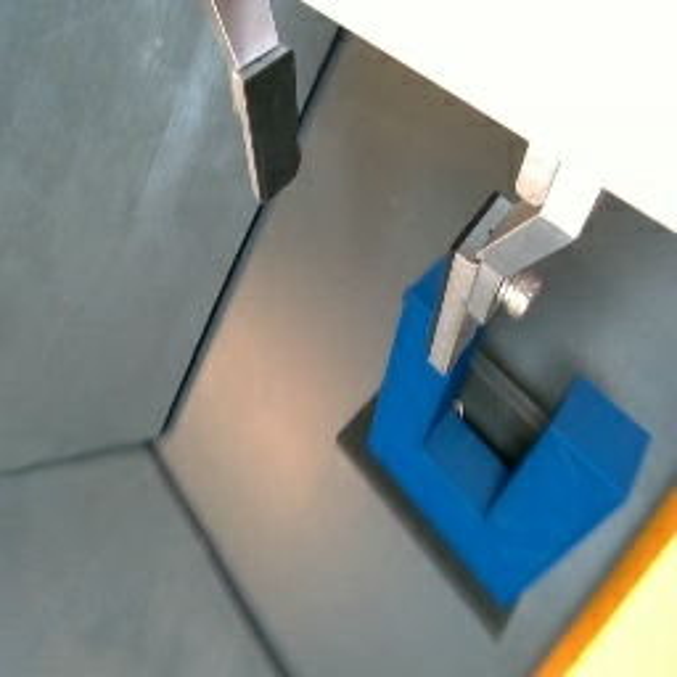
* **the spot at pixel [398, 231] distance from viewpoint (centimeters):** 28.4
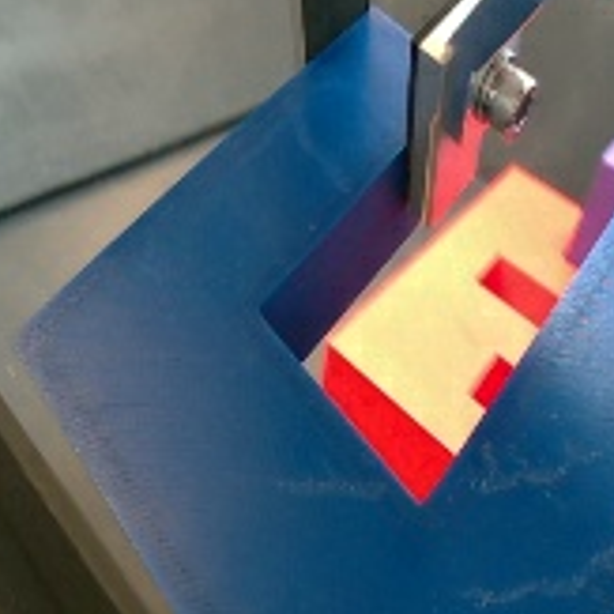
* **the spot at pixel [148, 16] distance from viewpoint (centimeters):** 46.7
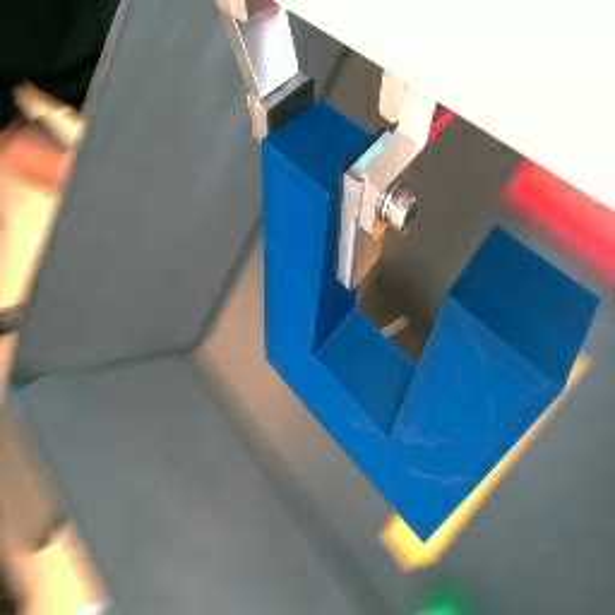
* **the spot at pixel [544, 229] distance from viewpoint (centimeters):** 35.4
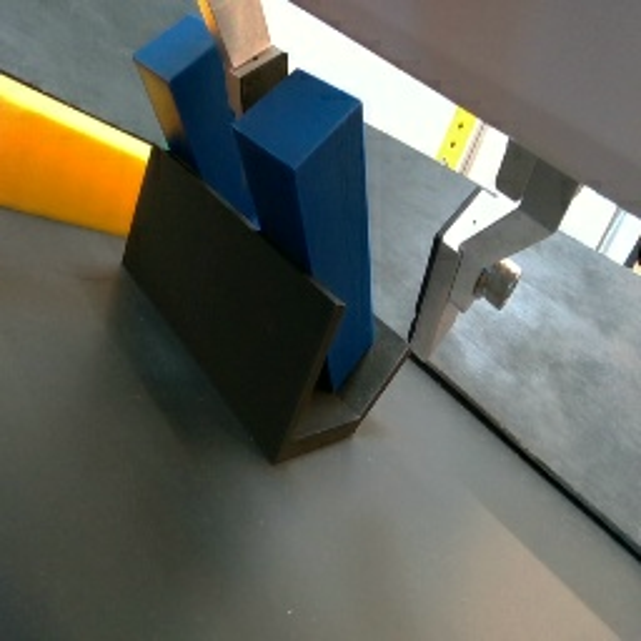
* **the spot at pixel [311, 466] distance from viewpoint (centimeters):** 14.9
